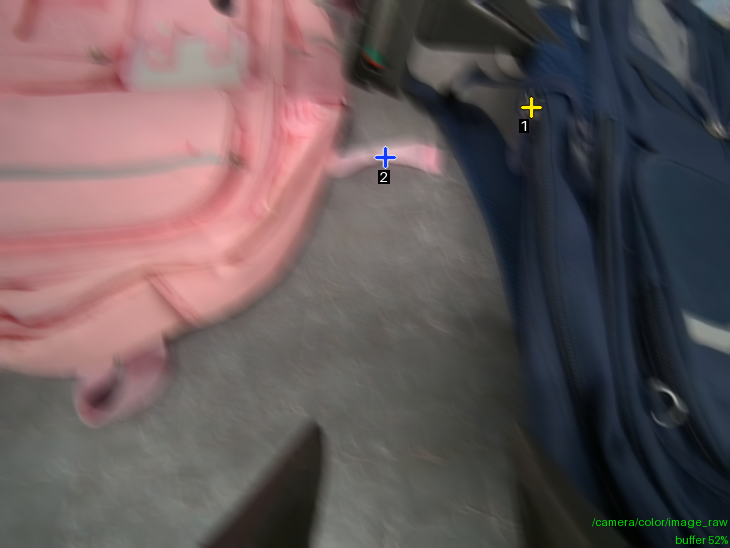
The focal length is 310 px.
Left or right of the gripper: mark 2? Left
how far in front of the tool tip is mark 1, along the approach 12.2cm
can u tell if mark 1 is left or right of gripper Right
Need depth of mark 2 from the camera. 32.6cm
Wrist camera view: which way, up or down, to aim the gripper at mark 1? Up
